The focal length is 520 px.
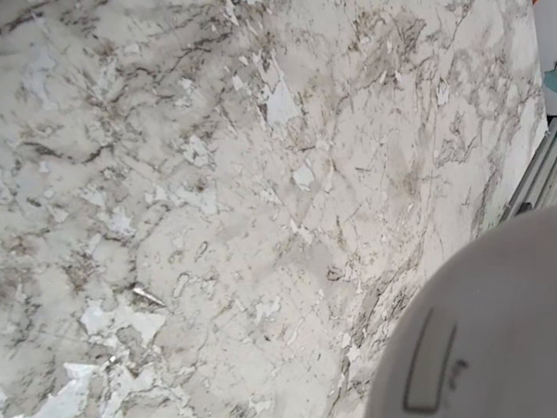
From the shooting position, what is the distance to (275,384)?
0.27m

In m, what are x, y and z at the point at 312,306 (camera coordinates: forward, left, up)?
(0.294, -0.019, -0.050)

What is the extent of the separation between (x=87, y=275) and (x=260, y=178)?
3.43 inches

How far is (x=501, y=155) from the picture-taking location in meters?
0.51

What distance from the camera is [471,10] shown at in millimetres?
450

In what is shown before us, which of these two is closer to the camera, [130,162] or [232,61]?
[130,162]

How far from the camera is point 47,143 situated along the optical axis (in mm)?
206

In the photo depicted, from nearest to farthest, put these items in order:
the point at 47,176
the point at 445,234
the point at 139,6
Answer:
1. the point at 47,176
2. the point at 139,6
3. the point at 445,234

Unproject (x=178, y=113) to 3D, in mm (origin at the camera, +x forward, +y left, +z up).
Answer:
(240, 35, 35)

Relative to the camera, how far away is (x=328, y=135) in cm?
30.7

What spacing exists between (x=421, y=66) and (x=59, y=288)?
27.8 cm

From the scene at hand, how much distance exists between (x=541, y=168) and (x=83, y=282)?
0.57 meters

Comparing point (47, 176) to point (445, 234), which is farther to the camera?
point (445, 234)

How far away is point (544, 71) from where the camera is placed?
0.67 metres

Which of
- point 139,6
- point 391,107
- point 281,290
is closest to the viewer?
point 139,6

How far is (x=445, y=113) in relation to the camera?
1.361 feet

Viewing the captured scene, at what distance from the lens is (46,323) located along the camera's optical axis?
203 mm

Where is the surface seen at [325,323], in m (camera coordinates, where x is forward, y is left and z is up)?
(0.301, -0.027, -0.061)

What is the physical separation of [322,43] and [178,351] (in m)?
0.17

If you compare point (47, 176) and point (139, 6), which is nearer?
point (47, 176)

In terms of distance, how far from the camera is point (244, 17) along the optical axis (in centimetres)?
26.5

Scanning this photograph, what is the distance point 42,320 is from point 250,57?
13.3cm

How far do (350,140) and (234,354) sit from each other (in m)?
0.14
